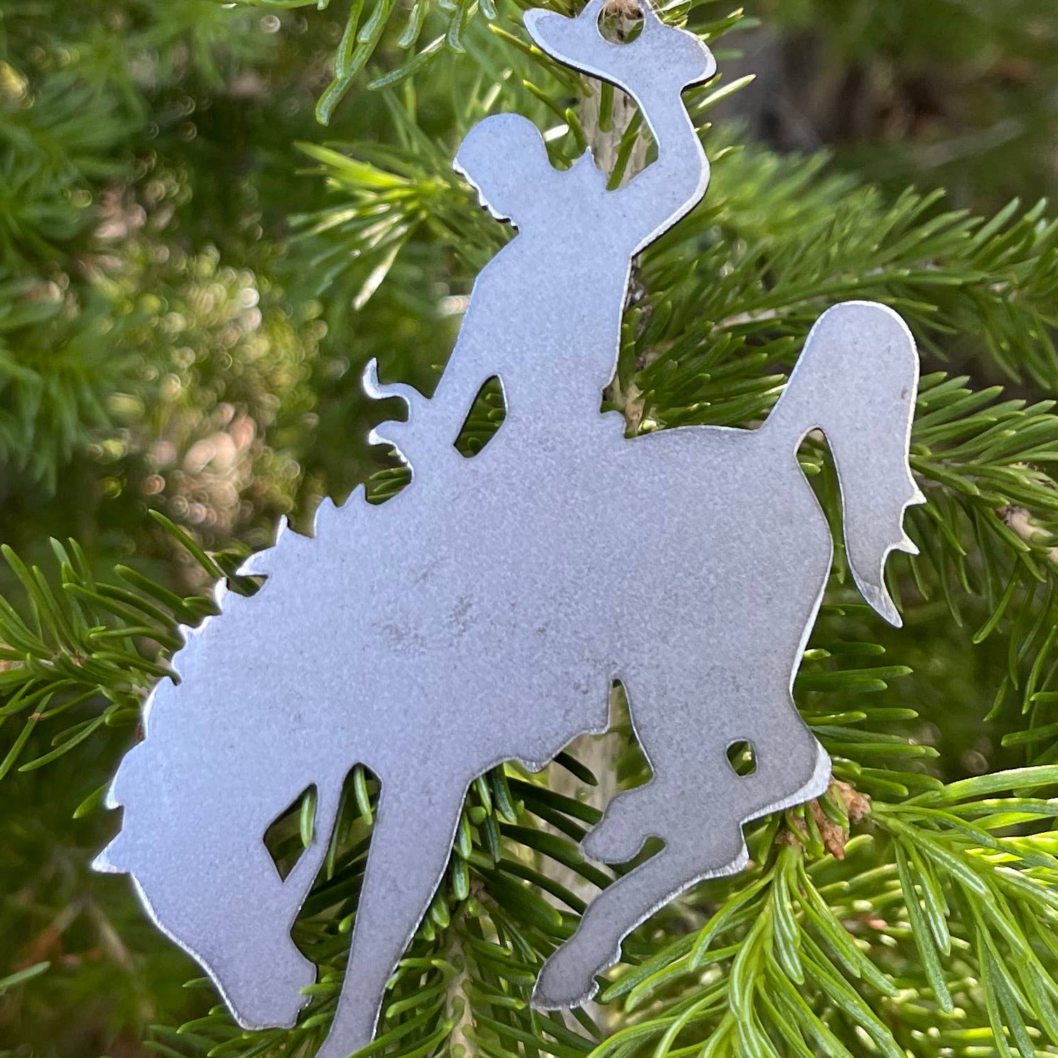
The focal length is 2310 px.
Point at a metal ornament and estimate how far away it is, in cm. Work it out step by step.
Position in the image: (519, 599)
Endpoints: (240, 1022), (705, 49)
Size in pixels = √((705 − 240)² + (1022 − 49)²) = 1078 px
Real size ≈ 9.8 cm
Depth = focal length × real size ÷ size in pixels = 2310 × 9.8 ÷ 1078 = 21.0 cm
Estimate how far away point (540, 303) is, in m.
0.216
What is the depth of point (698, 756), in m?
0.202
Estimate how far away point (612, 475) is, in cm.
20.9
